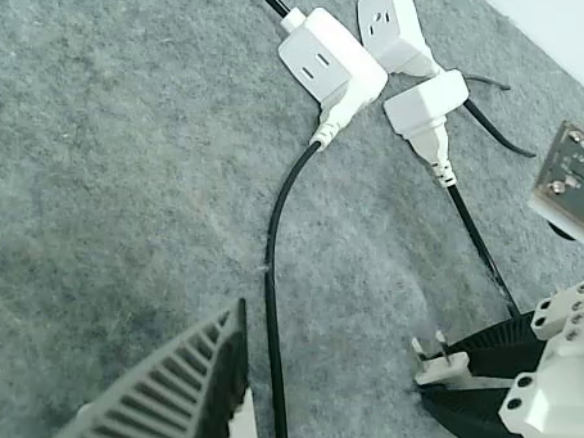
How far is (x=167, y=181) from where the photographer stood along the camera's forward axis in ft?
0.697

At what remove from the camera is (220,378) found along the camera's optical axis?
0.338 feet

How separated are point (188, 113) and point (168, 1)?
5.4 centimetres

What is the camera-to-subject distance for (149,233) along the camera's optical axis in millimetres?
200

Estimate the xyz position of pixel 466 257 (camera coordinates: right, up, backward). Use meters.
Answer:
(0.099, -0.022, -0.327)

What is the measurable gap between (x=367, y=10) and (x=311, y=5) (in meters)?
0.039

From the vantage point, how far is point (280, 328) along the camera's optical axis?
0.221m

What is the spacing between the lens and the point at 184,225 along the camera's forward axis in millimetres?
210

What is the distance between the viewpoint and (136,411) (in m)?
0.091

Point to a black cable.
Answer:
[272,284]

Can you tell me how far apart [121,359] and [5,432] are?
1.43 inches

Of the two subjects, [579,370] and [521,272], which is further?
[521,272]

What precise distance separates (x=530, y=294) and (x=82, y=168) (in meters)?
0.281

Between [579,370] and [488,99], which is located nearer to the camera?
[579,370]

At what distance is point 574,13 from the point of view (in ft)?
1.681

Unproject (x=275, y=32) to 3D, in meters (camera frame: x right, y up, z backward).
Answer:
(-0.008, 0.093, -0.290)

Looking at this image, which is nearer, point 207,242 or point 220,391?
point 220,391

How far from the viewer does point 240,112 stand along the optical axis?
0.252 metres
